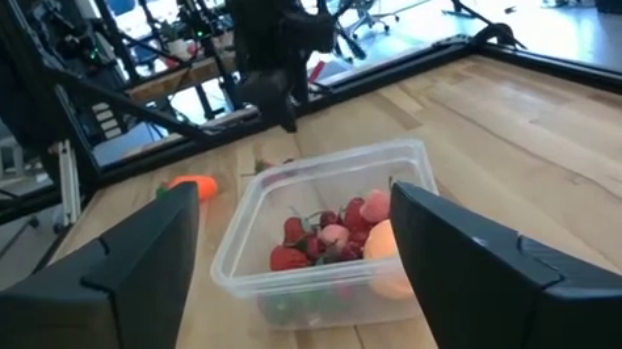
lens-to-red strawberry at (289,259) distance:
35.0 cm
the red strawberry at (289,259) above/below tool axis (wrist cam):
16.6 cm down
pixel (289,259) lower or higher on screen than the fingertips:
lower
